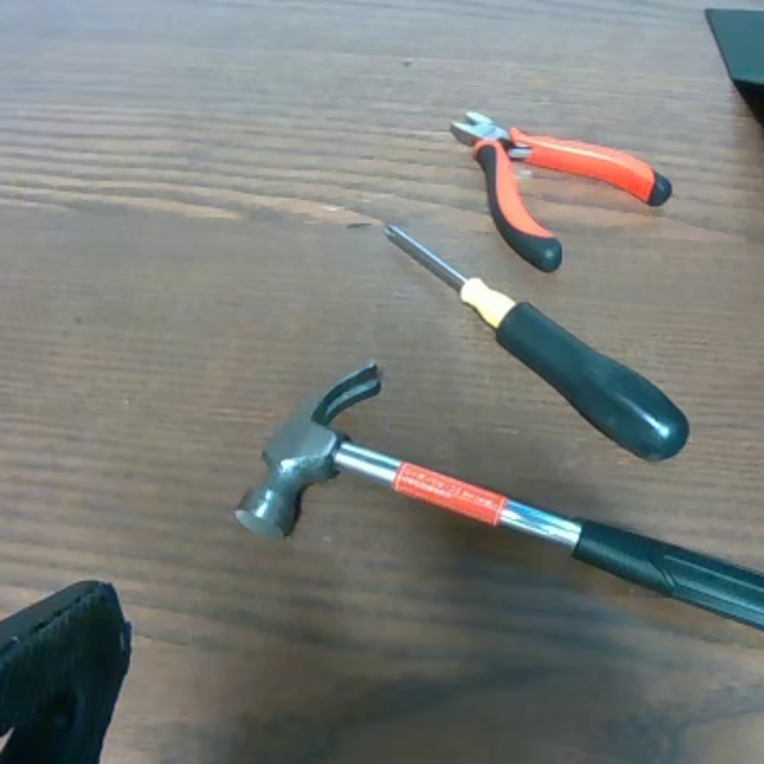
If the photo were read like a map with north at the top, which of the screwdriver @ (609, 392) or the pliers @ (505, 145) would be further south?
The screwdriver.
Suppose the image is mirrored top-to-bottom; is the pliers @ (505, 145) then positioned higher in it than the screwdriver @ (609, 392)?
No.
